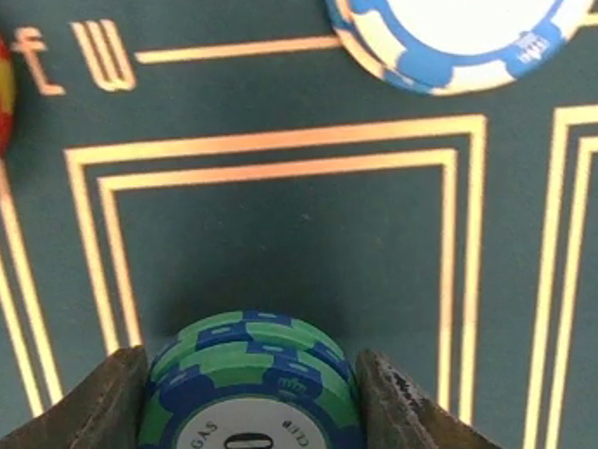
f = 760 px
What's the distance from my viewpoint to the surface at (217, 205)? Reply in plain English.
It's 147 mm away.
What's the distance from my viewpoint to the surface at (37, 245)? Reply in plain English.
It's 148 mm away.
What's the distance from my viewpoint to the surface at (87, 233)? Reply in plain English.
It's 148 mm away.
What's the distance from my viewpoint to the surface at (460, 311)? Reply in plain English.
It's 159 mm away.
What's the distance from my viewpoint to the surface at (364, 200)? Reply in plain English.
It's 148 mm away.
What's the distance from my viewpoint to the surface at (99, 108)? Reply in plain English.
It's 138 mm away.
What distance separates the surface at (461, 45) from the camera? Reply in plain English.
Depth: 123 mm.
